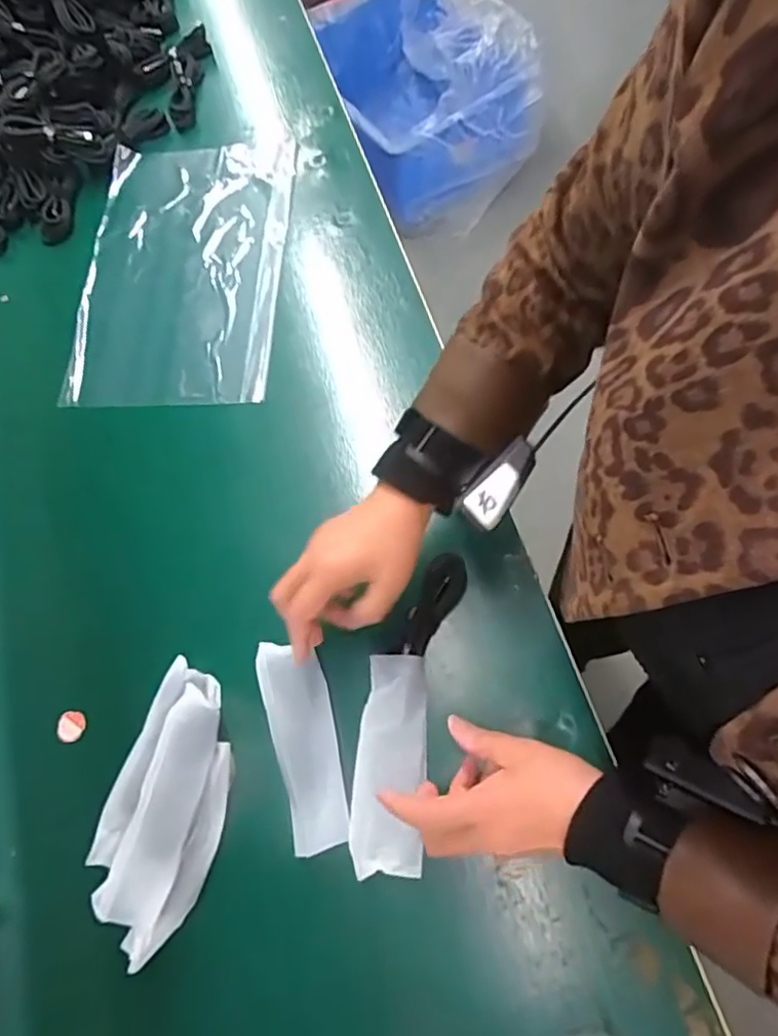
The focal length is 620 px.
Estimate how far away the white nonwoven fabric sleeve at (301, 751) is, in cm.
47.2
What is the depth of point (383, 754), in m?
0.459
